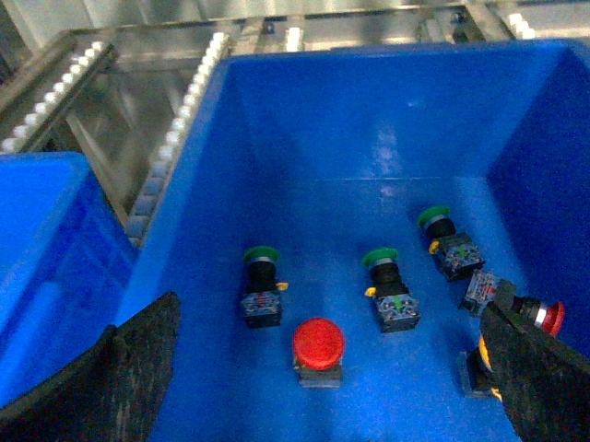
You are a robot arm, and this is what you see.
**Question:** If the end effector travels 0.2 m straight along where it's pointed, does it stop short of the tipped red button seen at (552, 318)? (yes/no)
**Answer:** No.

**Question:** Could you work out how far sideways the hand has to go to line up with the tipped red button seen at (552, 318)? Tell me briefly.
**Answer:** It comes to 0.215 m to the right.

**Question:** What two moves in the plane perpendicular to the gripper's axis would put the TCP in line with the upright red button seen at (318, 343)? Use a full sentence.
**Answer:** Move the gripper 0.010 m to the right and 0.157 m down.

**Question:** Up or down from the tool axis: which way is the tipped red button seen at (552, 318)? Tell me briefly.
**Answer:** Move the gripper down.

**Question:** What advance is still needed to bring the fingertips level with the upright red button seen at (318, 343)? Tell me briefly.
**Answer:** Around 0.129 m forward.

